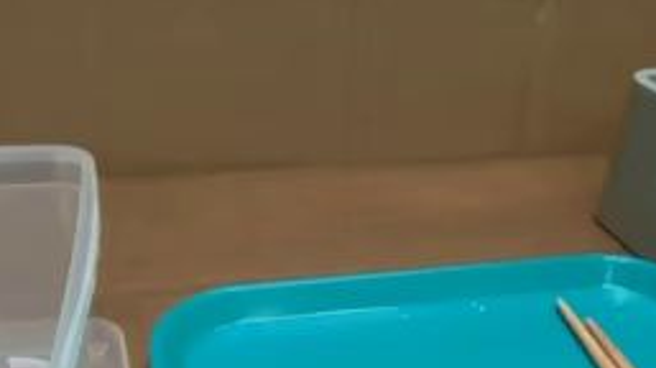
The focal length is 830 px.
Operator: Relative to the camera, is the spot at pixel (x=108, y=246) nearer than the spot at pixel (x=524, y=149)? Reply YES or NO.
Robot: YES
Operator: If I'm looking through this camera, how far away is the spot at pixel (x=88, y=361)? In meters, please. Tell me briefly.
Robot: Close to 0.391 meters.
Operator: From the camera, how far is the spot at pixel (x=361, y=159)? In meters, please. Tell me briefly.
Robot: 0.641 meters.
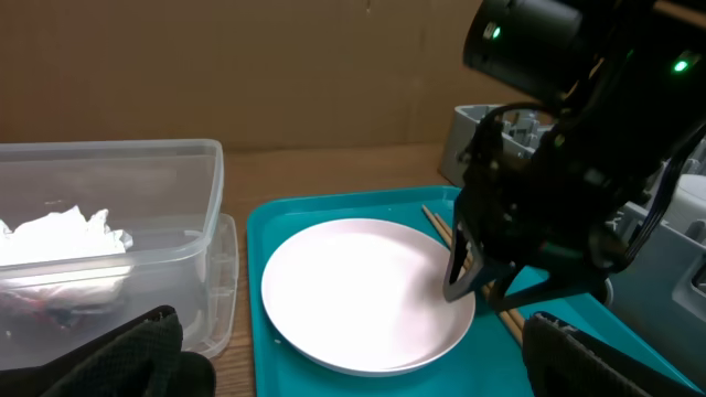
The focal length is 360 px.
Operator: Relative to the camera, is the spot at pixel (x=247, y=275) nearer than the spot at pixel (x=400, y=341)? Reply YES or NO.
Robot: NO
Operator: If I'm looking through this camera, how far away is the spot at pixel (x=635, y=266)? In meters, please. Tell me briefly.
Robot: Close to 0.309 meters.
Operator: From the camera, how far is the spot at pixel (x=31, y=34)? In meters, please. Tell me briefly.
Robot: 0.451 meters.
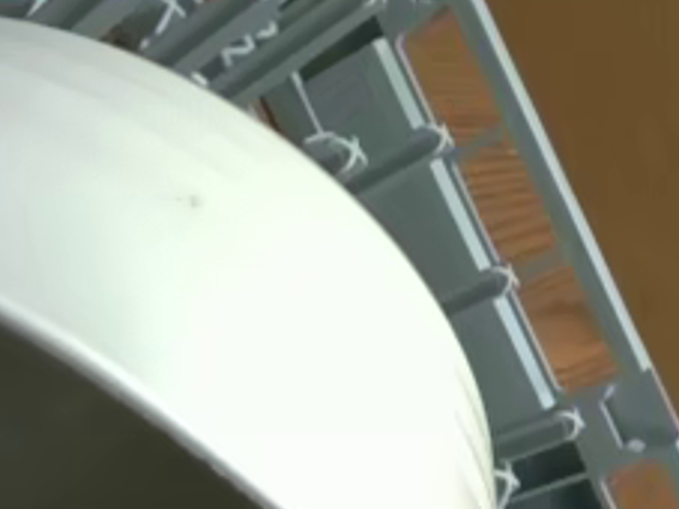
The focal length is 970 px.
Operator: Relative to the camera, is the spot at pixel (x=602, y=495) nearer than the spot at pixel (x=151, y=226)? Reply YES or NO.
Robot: NO
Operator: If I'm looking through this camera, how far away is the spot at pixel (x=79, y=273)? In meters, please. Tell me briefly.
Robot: Close to 0.075 meters.
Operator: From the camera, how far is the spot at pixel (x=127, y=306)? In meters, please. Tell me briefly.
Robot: 0.074 meters.
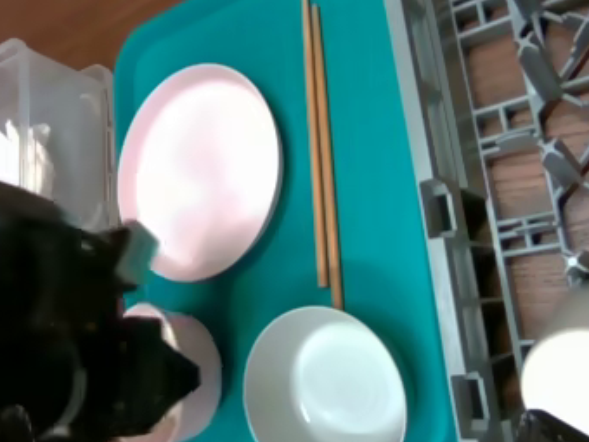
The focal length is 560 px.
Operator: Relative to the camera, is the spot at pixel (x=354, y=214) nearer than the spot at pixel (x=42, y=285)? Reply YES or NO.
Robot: NO
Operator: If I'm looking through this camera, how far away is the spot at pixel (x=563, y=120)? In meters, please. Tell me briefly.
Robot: Close to 0.339 meters.
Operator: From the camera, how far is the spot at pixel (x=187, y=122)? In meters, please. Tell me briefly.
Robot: 0.504 meters.
